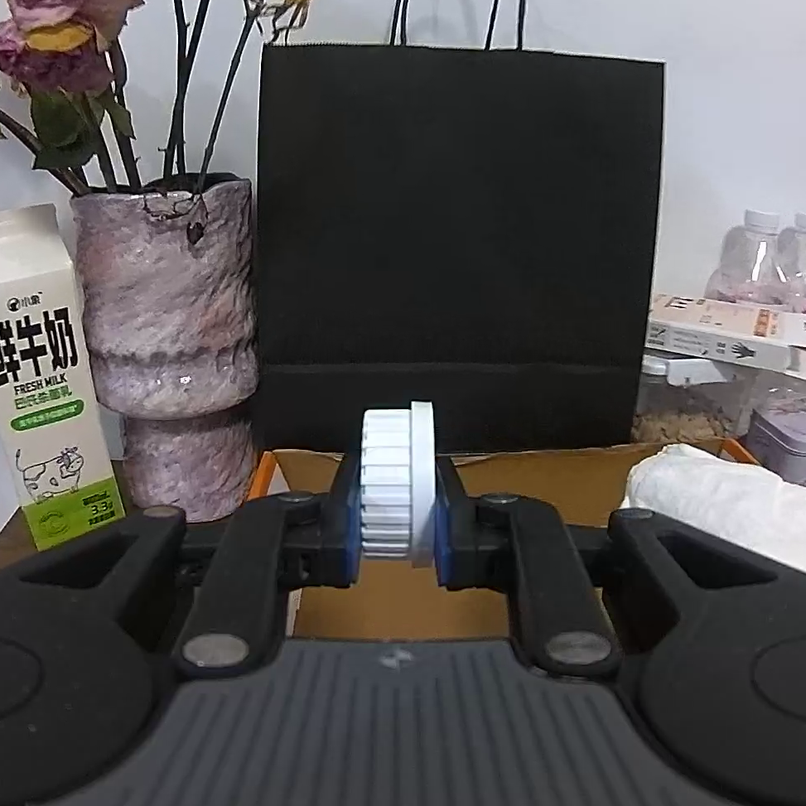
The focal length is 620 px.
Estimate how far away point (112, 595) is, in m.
0.066
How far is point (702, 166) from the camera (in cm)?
46.9
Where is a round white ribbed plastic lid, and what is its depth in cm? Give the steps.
Pixel: (398, 485)
Opposite edges: (359, 482), (436, 482)
Size in the image = 436 - 359 = 77 px
Actual size ≈ 1.6 cm
Depth = focal length · actual size / size in the image = 620 · 1.6 / 77 = 12.9 cm
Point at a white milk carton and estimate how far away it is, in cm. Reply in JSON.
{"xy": [30, 378], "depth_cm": 32.8}
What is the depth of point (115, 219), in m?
0.334
